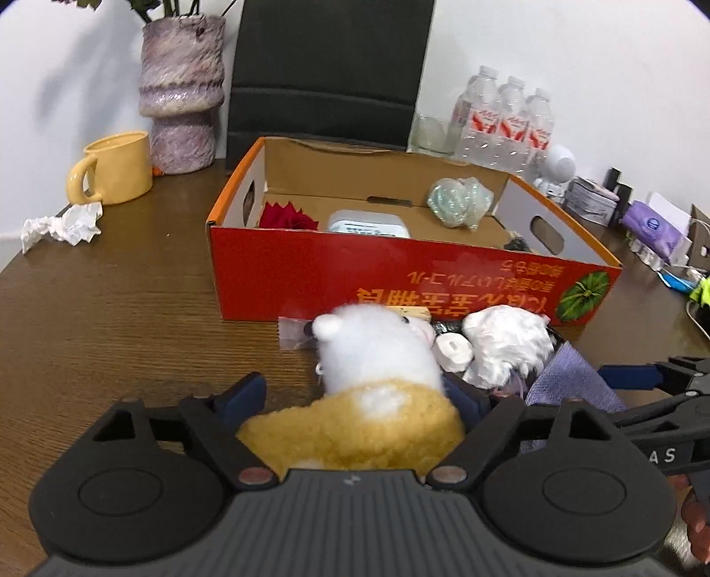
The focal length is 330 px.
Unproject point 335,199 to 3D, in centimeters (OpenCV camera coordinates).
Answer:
(-2.2, -11.9, 39.3)

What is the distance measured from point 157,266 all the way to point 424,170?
0.317m

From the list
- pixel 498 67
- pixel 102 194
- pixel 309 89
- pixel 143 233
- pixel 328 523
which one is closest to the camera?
pixel 328 523

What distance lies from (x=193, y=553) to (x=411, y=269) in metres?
0.182

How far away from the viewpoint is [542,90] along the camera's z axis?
1.491 ft

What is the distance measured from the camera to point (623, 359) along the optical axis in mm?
237

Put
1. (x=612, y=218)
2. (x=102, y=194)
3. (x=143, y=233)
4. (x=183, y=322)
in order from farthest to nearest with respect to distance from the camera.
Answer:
(x=612, y=218) > (x=102, y=194) > (x=143, y=233) > (x=183, y=322)

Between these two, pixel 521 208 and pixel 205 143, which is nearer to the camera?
pixel 521 208

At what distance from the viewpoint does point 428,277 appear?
0.203 metres

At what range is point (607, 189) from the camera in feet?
1.998

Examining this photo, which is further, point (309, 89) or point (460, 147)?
point (460, 147)

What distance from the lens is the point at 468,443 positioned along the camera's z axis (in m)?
0.072

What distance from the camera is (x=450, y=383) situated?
5.06 inches

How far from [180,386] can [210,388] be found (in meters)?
0.018

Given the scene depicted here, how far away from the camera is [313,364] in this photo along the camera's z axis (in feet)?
0.644

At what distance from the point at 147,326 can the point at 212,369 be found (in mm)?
64

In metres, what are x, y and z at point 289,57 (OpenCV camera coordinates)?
(-0.084, -0.312, 0.344)

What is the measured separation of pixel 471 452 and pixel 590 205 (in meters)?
0.735

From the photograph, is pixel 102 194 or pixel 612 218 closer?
pixel 102 194

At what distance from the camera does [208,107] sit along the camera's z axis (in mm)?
375

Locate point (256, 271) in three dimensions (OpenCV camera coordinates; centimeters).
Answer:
(-5.7, -1.5, 18.7)

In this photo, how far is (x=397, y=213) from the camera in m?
0.385

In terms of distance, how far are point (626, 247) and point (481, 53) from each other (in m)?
0.488
